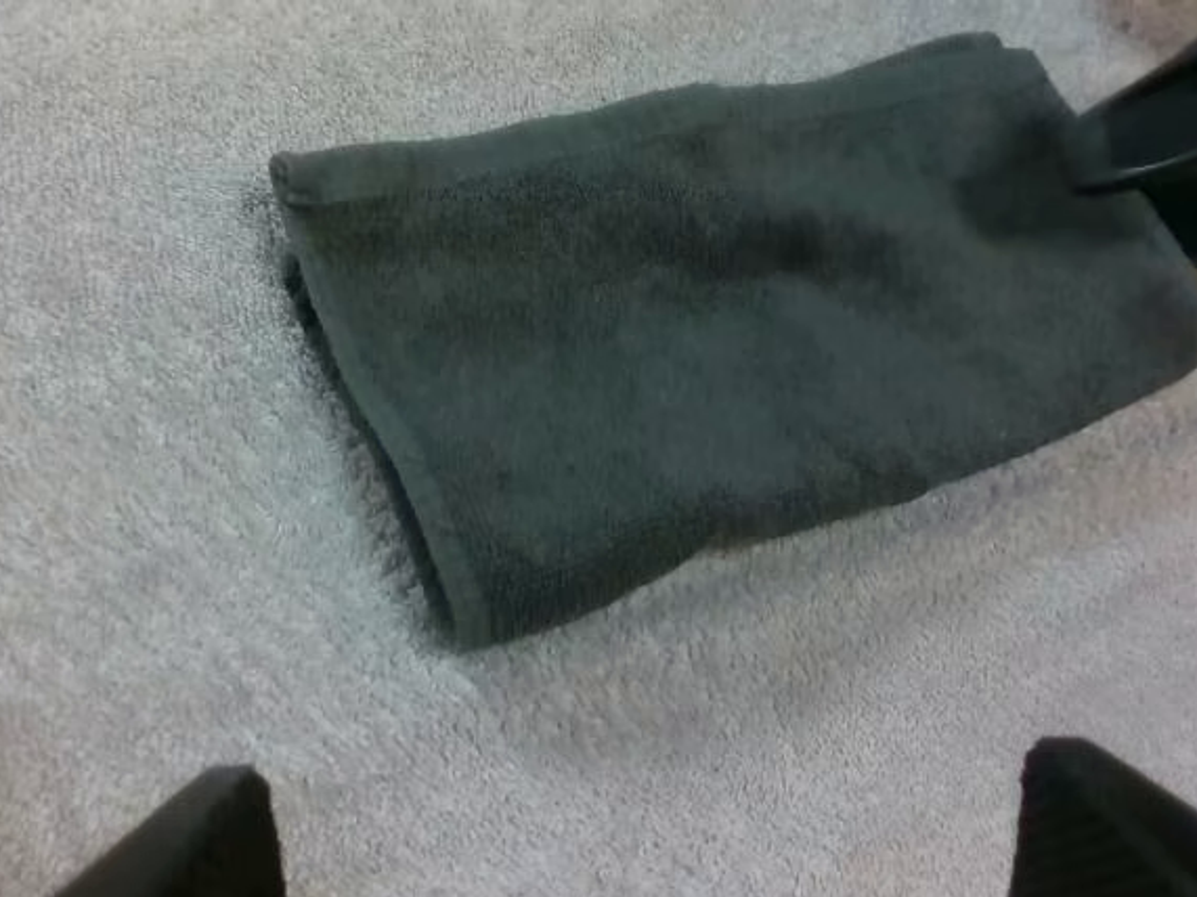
Planning a pinch grasp on the towel: how wide is it? In centimetres, please. 14.2 centimeters
Camera-wise, the towel or the mat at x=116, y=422, which is closer? the mat
